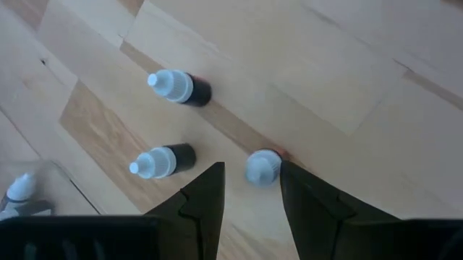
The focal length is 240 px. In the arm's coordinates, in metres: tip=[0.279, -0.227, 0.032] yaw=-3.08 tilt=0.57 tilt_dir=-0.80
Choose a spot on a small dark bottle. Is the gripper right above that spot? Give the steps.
Small dark bottle: pixel (185, 89)
Going straight down, the gripper lands at: (255, 173)
Offset right in the picture ≈ -0.040 m
Offset up in the picture ≈ 0.045 m
Picture right, in the arm's axes = (cos(yaw), sin(yaw)) = (cos(-3.08), sin(-3.08)) = (-0.998, -0.062)
Picture up, in the arm's axes = (-sin(yaw), cos(yaw)) = (0.062, -0.998)
Move = offset right × picture right + offset up × picture up = -0.040 × (-0.998, -0.062) + 0.045 × (0.062, -0.998) = (0.043, -0.042) m
Target = tip + move = (0.279, -0.227) + (0.043, -0.042) = (0.322, -0.269) m
Distance to move = √(0.043² + (-0.042)²) = 0.060 m
Lined up (within 0.02 m)? 0.060 ≥ 0.02, so no
